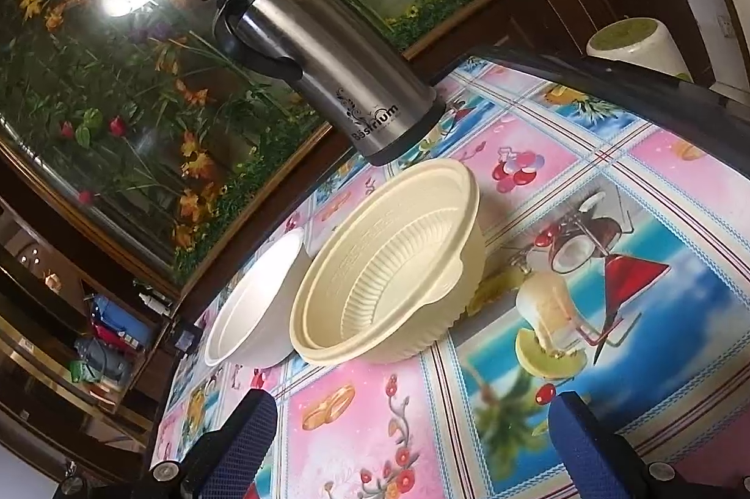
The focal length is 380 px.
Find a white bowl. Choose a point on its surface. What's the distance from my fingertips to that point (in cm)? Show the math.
Where the fingertips would meet: at (412, 392), depth ≈ 12.9 cm
White bowl: at (397, 273), depth ≈ 27.2 cm
Forward = object depth - fingertip depth = 27.2 - 12.9 = 14.3 cm
Right of the fingertips ≈ -1.0 cm
Down from the fingertips ≈ -4.8 cm
Straight-line distance = sqrt(forward^2 + right^2 + down^2) = sqrt(14.3^2 + (-1.0)^2 + (-4.8)^2) = 15.1 cm
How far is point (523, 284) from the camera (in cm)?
18.5
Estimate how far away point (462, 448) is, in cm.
15.4
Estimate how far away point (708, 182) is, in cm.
13.1
